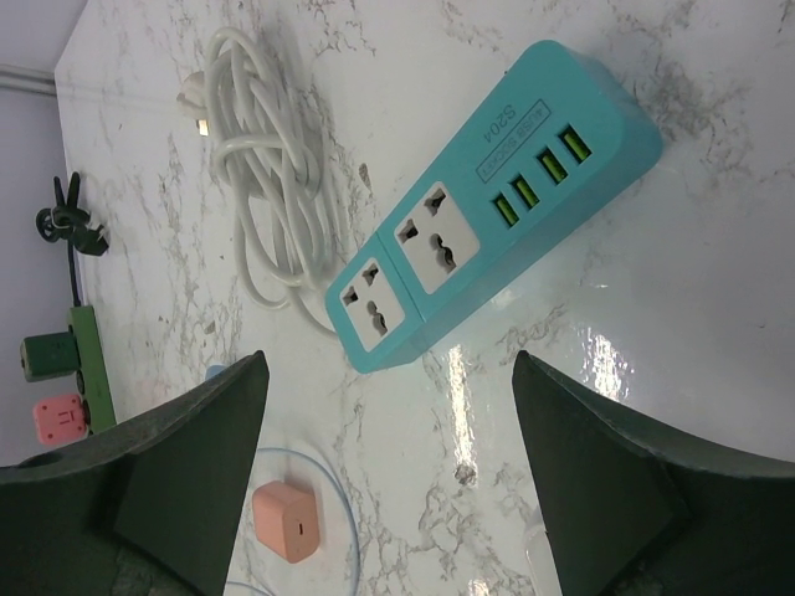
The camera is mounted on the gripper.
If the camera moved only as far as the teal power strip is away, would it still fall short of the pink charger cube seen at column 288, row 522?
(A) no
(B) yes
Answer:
(B) yes
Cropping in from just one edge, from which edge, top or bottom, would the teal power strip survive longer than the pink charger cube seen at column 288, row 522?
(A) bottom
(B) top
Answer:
(A) bottom
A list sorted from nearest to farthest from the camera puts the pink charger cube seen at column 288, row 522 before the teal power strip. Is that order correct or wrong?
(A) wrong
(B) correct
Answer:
(A) wrong
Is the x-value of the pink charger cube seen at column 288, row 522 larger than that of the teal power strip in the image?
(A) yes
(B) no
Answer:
(B) no
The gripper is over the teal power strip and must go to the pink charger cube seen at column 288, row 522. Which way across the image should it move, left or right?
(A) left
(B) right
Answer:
(A) left
